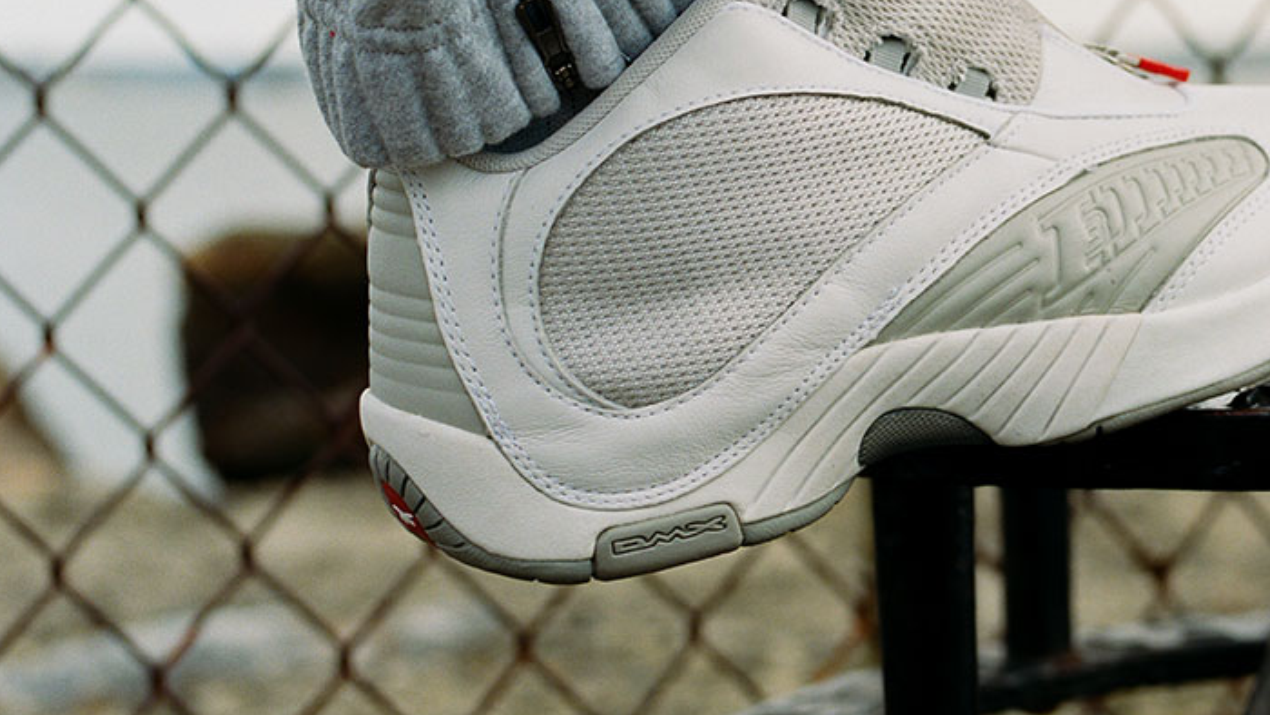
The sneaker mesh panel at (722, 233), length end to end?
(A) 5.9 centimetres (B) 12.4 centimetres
B
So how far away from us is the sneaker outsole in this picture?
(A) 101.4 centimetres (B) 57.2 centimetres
A
